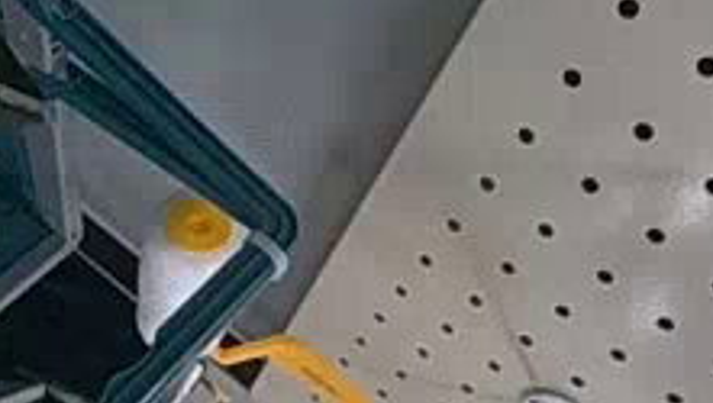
<question>Give the depth of the spot at pixel (x=456, y=198) relative to the camera. No need to be exact.</question>
<answer>29 cm.</answer>
<question>Depth to the spot at pixel (x=369, y=127), please. No need to be exact.</question>
<answer>34 cm.</answer>
<question>Tell me how far into the scene the spot at pixel (x=624, y=330) sits, measured from the camera. No need to be exact.</question>
<answer>28 cm.</answer>
<question>is the spot at pixel (x=346, y=349) behind the spot at pixel (x=62, y=133) depth-wise</question>
<answer>Yes.</answer>
<question>Where along the depth axis is the spot at pixel (x=285, y=91), counting from the camera? No need to be exact.</question>
<answer>35 cm.</answer>
<question>I need to know if the spot at pixel (x=233, y=59) is closer than 80 cm to the camera.</question>
<answer>Yes.</answer>
